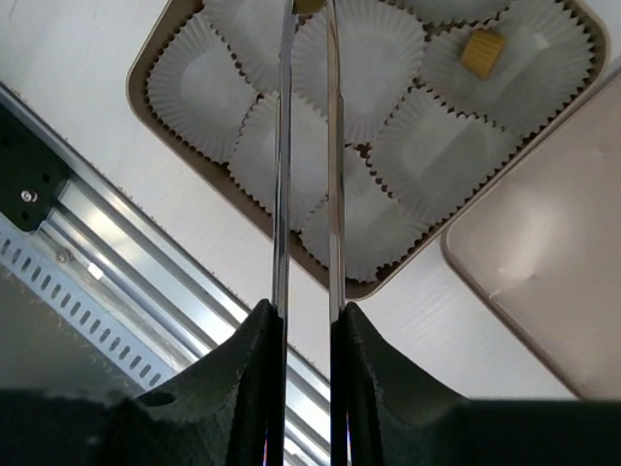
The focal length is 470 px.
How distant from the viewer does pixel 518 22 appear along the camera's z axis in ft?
0.792

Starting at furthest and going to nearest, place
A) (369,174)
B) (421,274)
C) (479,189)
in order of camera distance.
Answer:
1. (421,274)
2. (369,174)
3. (479,189)

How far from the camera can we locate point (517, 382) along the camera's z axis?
12.28 inches

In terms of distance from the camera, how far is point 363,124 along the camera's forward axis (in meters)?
0.274

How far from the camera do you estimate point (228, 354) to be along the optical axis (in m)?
0.100

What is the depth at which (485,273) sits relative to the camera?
29.7 cm

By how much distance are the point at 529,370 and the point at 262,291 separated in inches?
7.54

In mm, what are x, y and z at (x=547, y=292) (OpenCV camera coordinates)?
(148, 37, 290)

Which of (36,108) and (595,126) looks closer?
(595,126)

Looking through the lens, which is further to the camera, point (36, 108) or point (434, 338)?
point (36, 108)

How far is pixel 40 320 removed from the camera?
0.406m

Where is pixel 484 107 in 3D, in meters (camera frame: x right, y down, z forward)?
(0.097, -0.070, 0.264)

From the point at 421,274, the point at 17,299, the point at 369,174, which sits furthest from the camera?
the point at 17,299

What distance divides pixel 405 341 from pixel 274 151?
0.515 ft

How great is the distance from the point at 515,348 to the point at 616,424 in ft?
0.994

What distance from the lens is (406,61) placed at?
0.258 m

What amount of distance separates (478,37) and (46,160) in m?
0.305

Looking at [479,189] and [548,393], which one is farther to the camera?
[548,393]

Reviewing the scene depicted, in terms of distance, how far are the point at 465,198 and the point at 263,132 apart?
12.4 cm

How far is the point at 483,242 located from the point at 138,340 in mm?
280

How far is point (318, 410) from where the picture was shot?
1.184 ft

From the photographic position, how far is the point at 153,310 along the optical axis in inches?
14.69

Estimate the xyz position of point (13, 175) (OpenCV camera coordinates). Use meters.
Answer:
(-0.226, -0.043, 0.361)
